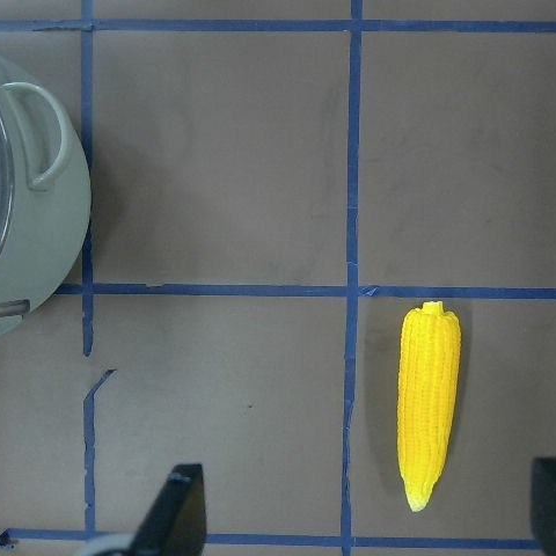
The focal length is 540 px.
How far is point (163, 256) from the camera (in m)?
0.494
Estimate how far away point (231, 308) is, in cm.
49.6
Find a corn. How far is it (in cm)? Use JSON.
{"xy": [431, 330], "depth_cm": 45.0}
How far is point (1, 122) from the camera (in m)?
0.352
